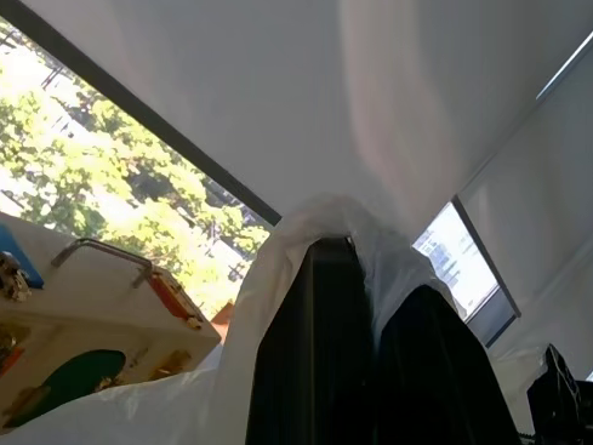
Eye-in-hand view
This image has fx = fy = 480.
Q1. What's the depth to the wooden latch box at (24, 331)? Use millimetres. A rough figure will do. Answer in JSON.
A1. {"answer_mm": 358}

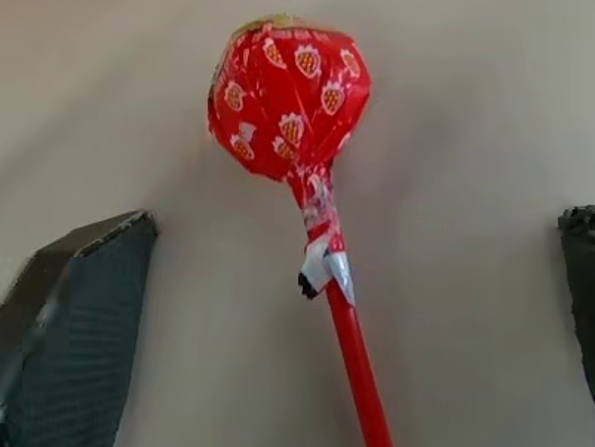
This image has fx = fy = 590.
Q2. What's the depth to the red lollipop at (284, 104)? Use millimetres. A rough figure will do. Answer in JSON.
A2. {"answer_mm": 96}

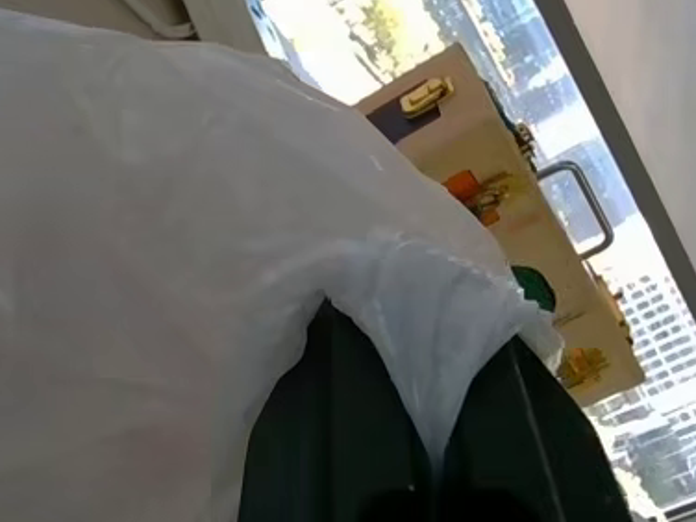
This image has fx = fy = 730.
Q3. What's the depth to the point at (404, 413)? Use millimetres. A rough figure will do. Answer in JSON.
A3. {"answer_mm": 68}

